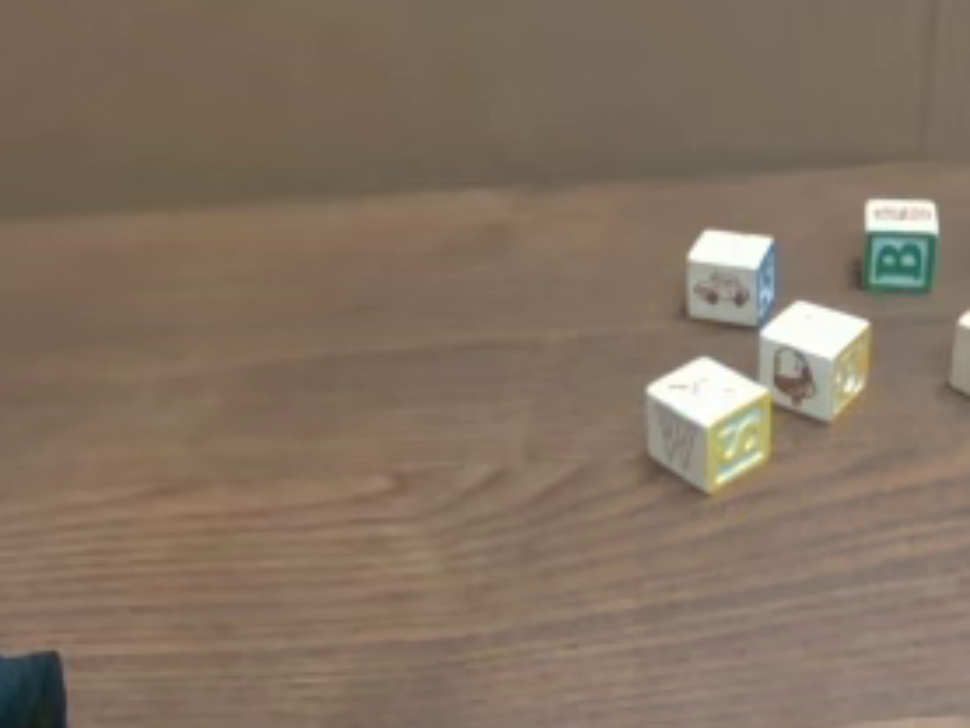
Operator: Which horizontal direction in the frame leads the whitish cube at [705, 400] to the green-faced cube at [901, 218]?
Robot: right
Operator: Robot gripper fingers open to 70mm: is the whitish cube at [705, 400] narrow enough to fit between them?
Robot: Yes.
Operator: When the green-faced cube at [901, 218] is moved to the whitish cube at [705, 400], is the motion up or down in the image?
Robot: down
